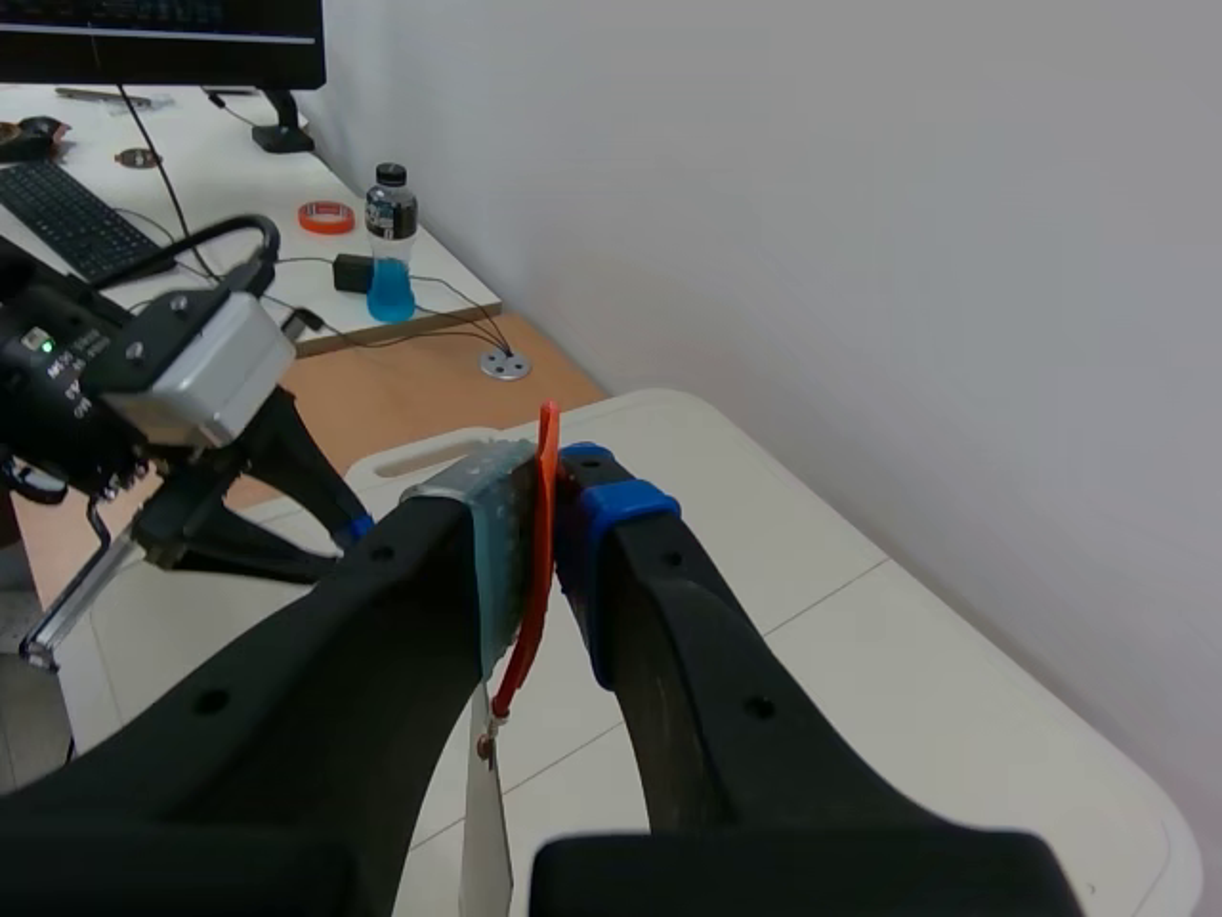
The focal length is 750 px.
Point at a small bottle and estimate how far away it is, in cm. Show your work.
Location: (392, 211)
Edge pixels: (392, 163), (392, 321)
Size in pixels = 321 - 163 = 158 px
True size: about 22.4 cm
Distance = focal length * true size / size in pixels = 750 * 22.4 / 158 = 106.3 cm
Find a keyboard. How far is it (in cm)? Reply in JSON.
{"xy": [65, 214], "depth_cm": 111.9}
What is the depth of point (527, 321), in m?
1.184
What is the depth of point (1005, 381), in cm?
63.4
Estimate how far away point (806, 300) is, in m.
0.766
